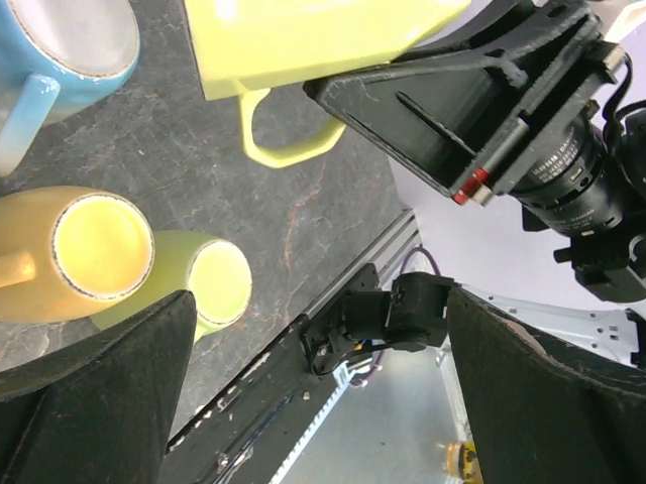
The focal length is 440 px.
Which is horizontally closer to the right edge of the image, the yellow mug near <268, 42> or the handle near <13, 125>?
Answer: the yellow mug
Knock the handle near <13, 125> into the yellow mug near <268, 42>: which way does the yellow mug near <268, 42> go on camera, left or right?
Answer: right
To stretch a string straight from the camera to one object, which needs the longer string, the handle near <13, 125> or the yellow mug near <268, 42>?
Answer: the handle
